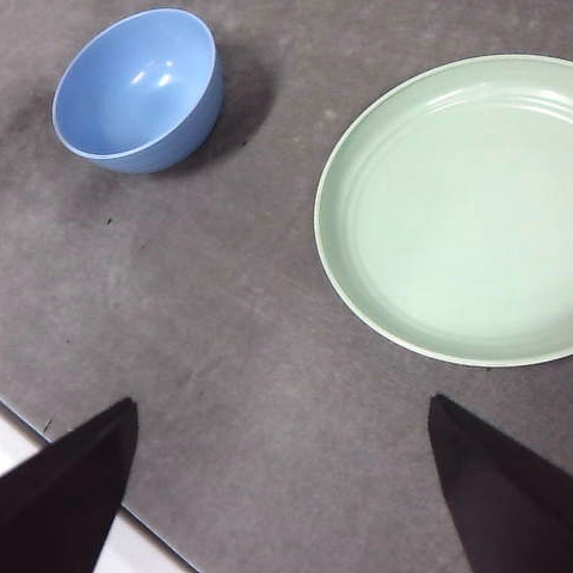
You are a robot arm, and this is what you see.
Q1. Would the green plate located at x=486, y=215 survive a crop that discards the right half of the image? Return JSON.
A1. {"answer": "no"}

Q2. From which side should air be blown at the green plate located at x=486, y=215 to move it away from the photo's middle, right or left? Return JSON.
A2. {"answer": "left"}

